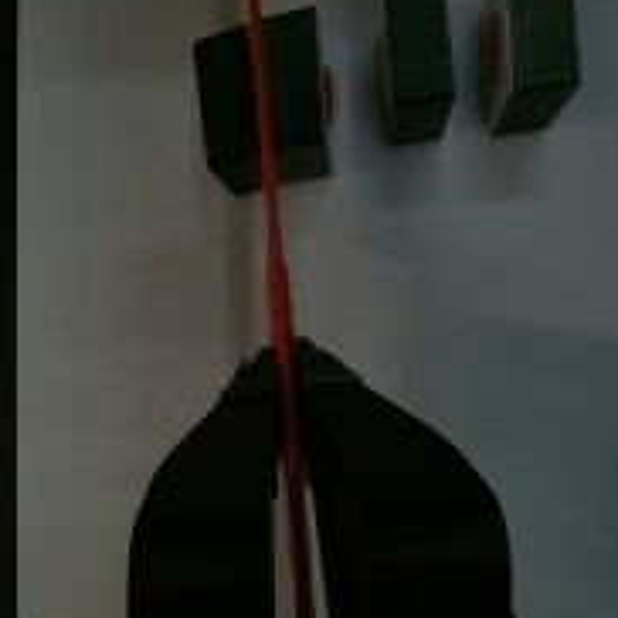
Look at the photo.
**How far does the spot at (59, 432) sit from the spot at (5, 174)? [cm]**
9.6

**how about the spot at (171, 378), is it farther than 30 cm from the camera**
no

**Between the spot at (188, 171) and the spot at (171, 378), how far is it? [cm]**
6.7

